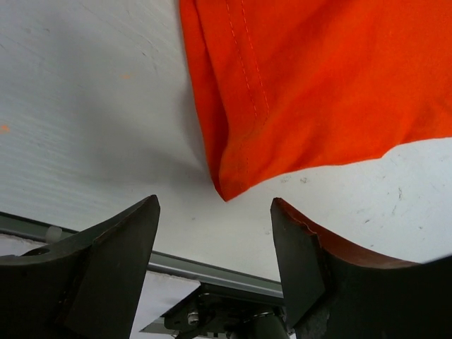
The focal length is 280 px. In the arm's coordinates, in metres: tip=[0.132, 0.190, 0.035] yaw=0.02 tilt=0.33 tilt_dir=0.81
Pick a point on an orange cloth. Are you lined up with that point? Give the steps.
Orange cloth: pixel (305, 84)
Where the gripper would land: (206, 176)
Offset right in the picture ~ 0.050 m
Offset up in the picture ~ 0.056 m
Picture right, in the arm's axes = (cos(yaw), sin(yaw)) = (cos(0.02), sin(0.02)) = (1.000, 0.020)
Picture up, in the arm's axes = (-sin(yaw), cos(yaw)) = (-0.020, 1.000)
Move = offset right * picture right + offset up * picture up = 0.050 * (1.000, 0.020) + 0.056 * (-0.020, 1.000) = (0.049, 0.057) m
Target = tip + move = (0.132, 0.190) + (0.049, 0.057) = (0.181, 0.247) m
Distance to move = sqrt(0.049**2 + 0.057**2) = 0.075 m
Lined up (within 0.02 m)? 0.075 >= 0.02, so no
